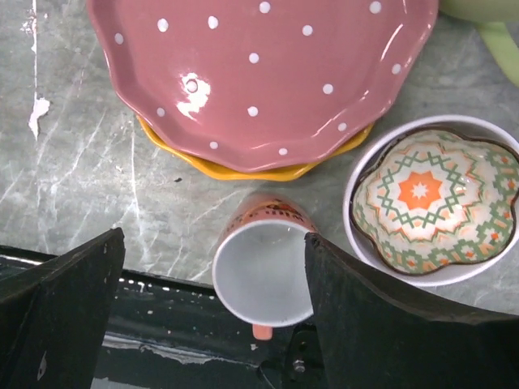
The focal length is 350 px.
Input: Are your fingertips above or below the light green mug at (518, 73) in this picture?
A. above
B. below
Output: B. below
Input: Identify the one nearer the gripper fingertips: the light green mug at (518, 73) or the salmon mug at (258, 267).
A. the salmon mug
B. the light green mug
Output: A. the salmon mug
